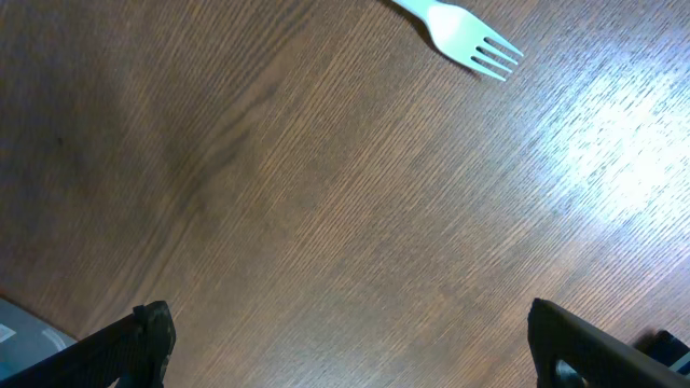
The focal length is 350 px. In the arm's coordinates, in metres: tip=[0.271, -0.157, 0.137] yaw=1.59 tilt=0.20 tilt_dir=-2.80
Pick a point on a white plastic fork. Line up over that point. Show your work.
White plastic fork: pixel (460, 33)
Spot straight below the gripper: (356, 193)
Error right in the image ≈ 0.059 m
Error up in the image ≈ 0.099 m
Image right, in the arm's axes = (cos(yaw), sin(yaw)) = (cos(1.59), sin(1.59)) = (-0.019, 1.000)
Image up, in the arm's axes = (-sin(yaw), cos(yaw)) = (-1.000, -0.019)
Move = error right × image right + error up × image up = 0.059 × (-0.019, 1.000) + 0.099 × (-1.000, -0.019) = (-0.100, 0.057) m
New position = tip + move = (0.271, -0.157) + (-0.100, 0.057) = (0.171, -0.100) m
Distance to move = √((-0.100)² + 0.057²) = 0.115 m
Already lined up (within 0.02 m)? 0.115 ≥ 0.02, so no
